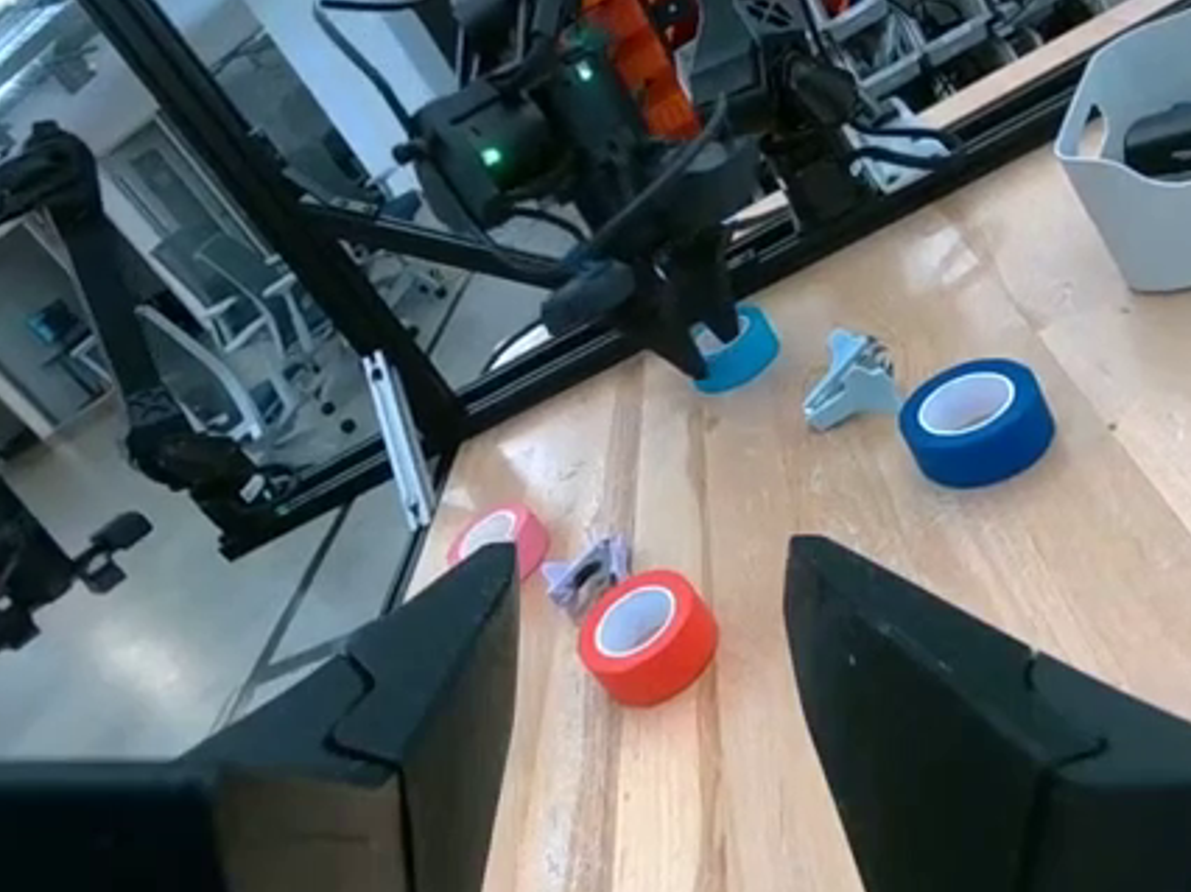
The blue tape roll located at 979,426 would vanish from the frame earliest under a pan in which direction, right or left? left
Which direction, right or left in the image, do you nudge the blue tape roll located at 979,426 to move it nearer the red roll located at 650,633? left
